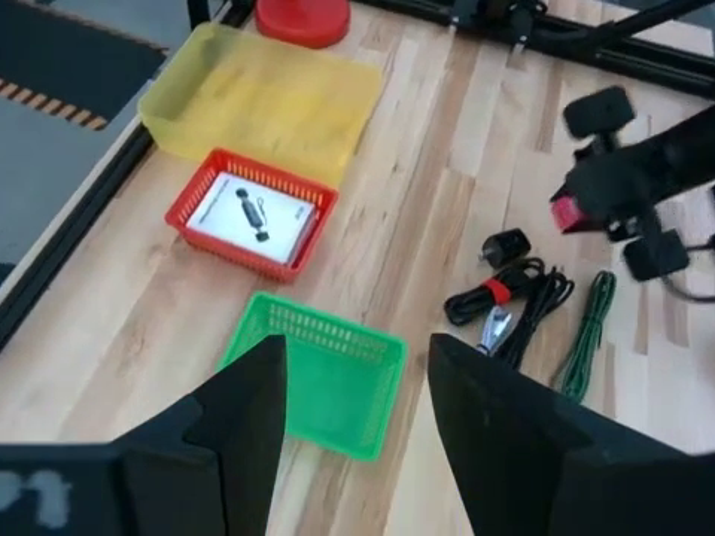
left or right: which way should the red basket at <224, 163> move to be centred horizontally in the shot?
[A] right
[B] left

A

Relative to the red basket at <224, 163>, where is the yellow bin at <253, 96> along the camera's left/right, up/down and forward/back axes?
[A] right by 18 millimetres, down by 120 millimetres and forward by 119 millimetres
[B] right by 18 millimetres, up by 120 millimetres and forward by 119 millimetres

B

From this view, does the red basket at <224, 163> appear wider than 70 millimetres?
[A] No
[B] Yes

B

